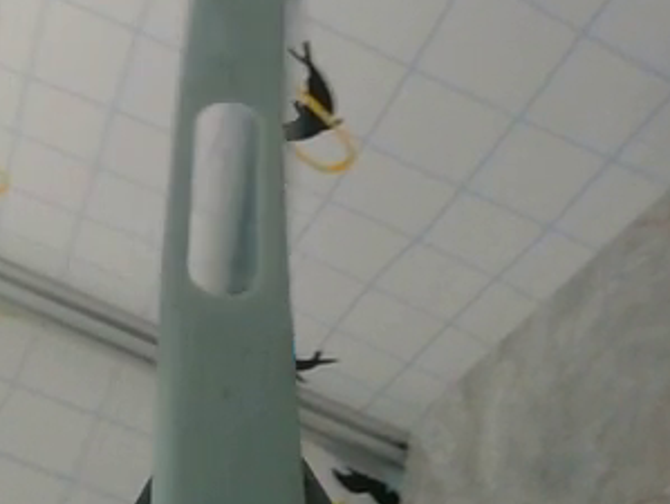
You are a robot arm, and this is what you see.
Ranking the spot at (270, 274) and the spot at (520, 142) by depth, the farther comes out as the spot at (520, 142).
The spot at (184, 323) appears at a camera distance of 7.2 centimetres.
Out of the spot at (312, 36) and the spot at (57, 437), closest to the camera is the spot at (312, 36).
The camera sees the spot at (480, 245) at a depth of 71.0 centimetres.
The scene depth at the spot at (364, 252) is 74.0 centimetres.
